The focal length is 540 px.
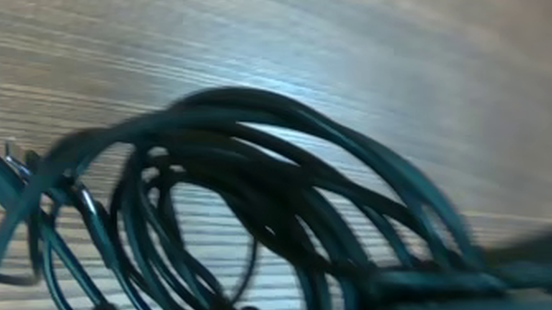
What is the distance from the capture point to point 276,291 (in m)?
0.33

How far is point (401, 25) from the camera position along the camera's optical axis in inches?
13.67

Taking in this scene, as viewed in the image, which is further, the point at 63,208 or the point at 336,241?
the point at 63,208

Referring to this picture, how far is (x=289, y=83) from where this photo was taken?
299 millimetres

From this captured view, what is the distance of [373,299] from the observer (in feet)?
0.40

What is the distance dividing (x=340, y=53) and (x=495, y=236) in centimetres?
24.6

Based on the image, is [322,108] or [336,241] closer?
[336,241]

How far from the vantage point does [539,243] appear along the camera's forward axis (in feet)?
0.43

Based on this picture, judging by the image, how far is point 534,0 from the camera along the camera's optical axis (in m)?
0.43

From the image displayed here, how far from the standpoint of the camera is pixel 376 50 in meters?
0.34

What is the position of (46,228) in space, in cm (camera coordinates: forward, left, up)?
(22.3, 10.1, -3.3)

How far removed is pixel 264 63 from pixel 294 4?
36mm

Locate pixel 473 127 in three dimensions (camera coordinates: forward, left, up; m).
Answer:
(0.421, -0.142, 0.020)

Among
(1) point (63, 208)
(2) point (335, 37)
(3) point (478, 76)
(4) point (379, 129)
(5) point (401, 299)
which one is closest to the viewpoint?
(5) point (401, 299)

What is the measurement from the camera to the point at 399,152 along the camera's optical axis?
1.226ft

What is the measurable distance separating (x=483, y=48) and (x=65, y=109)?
30.5cm

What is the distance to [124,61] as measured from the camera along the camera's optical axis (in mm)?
235

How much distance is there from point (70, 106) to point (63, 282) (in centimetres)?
8.3

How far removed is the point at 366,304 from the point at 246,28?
18.2 centimetres

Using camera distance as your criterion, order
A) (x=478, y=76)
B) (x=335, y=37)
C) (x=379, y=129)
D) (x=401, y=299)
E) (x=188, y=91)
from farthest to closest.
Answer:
1. (x=478, y=76)
2. (x=379, y=129)
3. (x=335, y=37)
4. (x=188, y=91)
5. (x=401, y=299)

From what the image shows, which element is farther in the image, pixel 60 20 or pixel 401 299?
pixel 60 20

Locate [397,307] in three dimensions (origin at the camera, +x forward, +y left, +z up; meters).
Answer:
(0.119, -0.025, -0.032)

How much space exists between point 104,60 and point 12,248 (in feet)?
0.30
